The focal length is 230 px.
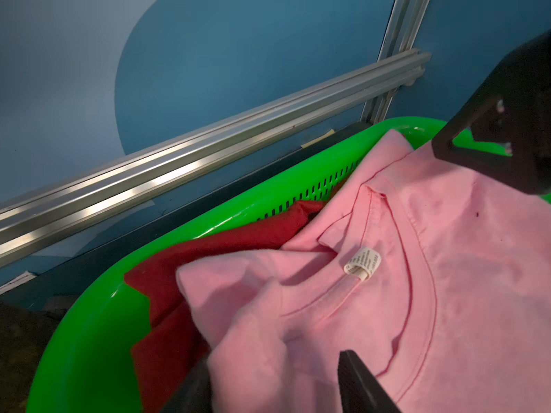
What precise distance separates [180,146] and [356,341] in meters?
0.228

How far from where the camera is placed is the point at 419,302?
15.0 cm

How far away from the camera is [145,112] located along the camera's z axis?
0.229 meters

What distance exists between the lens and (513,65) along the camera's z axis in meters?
0.105

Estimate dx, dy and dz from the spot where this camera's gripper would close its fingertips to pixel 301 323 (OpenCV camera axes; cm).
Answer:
(1.2, 0.6, 3.4)

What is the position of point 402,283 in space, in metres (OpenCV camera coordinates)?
(0.090, 0.051, 0.159)

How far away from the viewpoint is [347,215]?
0.182 meters

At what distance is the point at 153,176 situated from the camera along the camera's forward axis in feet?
0.765

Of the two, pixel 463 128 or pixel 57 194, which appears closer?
pixel 463 128

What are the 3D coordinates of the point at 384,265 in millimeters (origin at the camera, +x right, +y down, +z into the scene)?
(79, 40, 163)

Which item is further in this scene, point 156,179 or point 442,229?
point 156,179

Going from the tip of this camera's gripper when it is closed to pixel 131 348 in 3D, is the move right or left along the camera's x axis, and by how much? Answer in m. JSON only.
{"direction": "left", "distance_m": 0.082}

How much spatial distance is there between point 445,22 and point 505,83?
31.2cm

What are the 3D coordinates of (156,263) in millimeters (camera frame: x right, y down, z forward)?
(-69, 31, 135)

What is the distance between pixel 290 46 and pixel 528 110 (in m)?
0.245

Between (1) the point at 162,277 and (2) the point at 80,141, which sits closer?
(1) the point at 162,277

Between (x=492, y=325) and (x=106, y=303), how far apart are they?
0.746 ft

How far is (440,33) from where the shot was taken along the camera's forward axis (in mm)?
337

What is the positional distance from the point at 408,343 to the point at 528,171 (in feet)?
0.351

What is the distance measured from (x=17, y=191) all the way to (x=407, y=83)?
1.639 ft

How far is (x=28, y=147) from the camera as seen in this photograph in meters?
0.191

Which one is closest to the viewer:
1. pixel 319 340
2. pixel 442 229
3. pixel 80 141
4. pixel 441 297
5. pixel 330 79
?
pixel 319 340

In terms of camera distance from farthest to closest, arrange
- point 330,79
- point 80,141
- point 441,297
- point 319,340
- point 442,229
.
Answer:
point 330,79
point 80,141
point 442,229
point 441,297
point 319,340

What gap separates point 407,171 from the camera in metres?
0.194

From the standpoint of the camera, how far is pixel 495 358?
126 mm

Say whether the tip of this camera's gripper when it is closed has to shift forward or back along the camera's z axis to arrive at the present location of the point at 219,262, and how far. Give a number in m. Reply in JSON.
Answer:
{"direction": "forward", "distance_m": 0.044}

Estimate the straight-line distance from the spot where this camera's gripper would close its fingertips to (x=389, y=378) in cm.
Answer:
7.8
